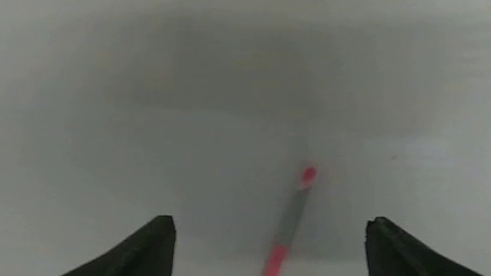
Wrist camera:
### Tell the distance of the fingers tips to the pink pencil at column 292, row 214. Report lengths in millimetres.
53

